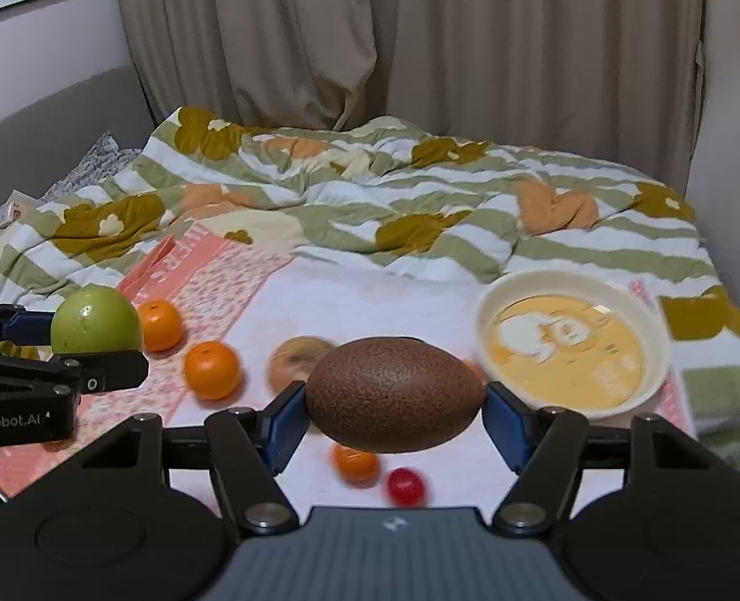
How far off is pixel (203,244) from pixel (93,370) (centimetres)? 47.8 centimetres
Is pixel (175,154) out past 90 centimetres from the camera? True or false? true
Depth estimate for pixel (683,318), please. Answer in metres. 0.540 metres
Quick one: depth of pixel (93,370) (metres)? 0.160 metres
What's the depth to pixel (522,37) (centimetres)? 115.4 centimetres
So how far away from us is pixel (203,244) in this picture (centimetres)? 60.7 centimetres
